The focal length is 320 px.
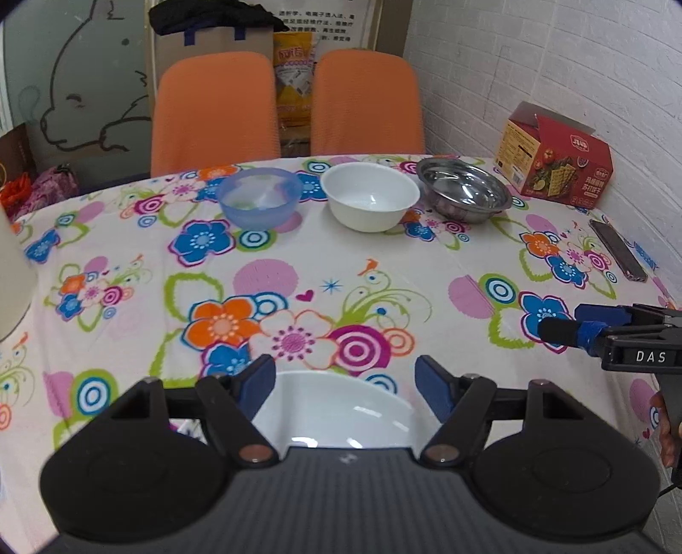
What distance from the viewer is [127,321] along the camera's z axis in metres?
0.245

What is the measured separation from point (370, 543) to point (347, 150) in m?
0.987

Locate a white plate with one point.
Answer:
[336,411]

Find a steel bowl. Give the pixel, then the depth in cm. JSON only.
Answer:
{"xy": [464, 189], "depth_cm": 44.5}

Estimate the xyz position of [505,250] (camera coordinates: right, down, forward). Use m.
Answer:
(0.204, -0.044, 0.388)

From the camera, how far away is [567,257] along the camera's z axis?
0.402 metres

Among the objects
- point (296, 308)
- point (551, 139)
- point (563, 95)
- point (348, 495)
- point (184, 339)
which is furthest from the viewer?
point (563, 95)

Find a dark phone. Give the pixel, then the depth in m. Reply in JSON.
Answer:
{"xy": [617, 249], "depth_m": 0.433}

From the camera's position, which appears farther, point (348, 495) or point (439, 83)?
point (439, 83)

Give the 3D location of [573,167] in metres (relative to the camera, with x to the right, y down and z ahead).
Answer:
(0.421, -0.221, 0.467)

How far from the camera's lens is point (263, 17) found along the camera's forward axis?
0.771 meters

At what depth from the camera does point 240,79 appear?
69.0 centimetres

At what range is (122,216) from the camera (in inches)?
13.72

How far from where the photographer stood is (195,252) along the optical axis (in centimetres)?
31.9

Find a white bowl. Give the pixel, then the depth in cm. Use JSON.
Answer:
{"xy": [369, 196], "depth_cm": 41.3}

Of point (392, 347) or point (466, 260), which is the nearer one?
point (392, 347)

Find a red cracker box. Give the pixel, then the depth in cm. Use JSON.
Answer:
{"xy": [554, 164], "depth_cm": 46.6}

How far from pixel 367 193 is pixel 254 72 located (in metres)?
0.602

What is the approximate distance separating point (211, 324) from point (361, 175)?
0.264 metres

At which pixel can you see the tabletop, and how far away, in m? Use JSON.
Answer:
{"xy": [341, 272], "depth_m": 0.323}

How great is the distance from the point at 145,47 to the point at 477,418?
1.467 m

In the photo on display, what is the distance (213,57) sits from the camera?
0.644 metres

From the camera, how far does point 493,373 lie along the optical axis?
259 mm
